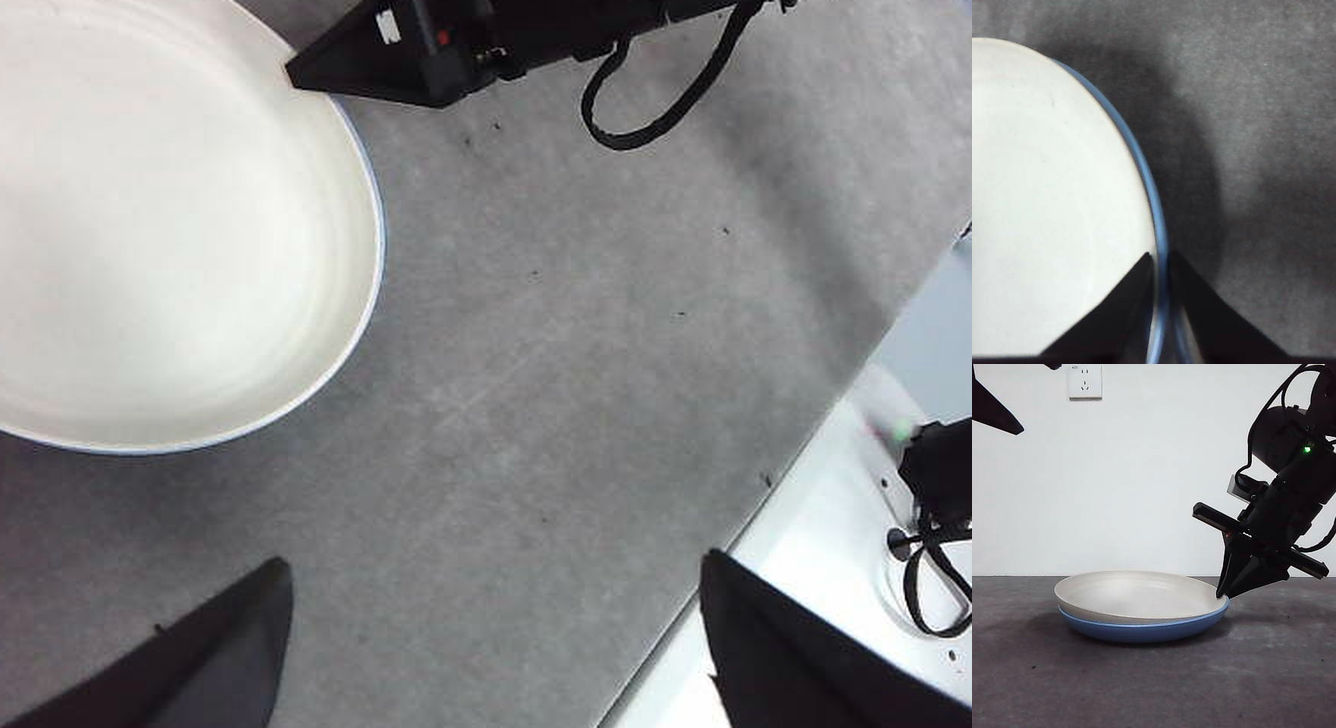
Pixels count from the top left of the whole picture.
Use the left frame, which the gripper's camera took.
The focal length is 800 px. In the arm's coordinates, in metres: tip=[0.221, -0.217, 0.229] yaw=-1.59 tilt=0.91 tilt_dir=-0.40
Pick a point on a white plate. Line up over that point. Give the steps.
White plate: pixel (115, 207)
Spot straight below the gripper: (257, 697)
Gap right in the picture: about -0.080 m
Gap up in the picture: about 0.163 m
Picture right, in the arm's axes = (cos(yaw), sin(yaw)) = (cos(-1.59), sin(-1.59)) = (-0.019, -1.000)
Picture up, in the arm's axes = (-sin(yaw), cos(yaw)) = (1.000, -0.019)
Move = gap right * picture right + gap up * picture up = -0.080 * (-0.019, -1.000) + 0.163 * (1.000, -0.019) = (0.165, 0.077) m
New position = tip + move = (0.221, -0.217) + (0.165, 0.077) = (0.386, -0.140) m
Length of the move = sqrt(0.165^2 + 0.077^2) = 0.182 m
Already lined up (within 0.02 m)? 0.182 >= 0.02, so no
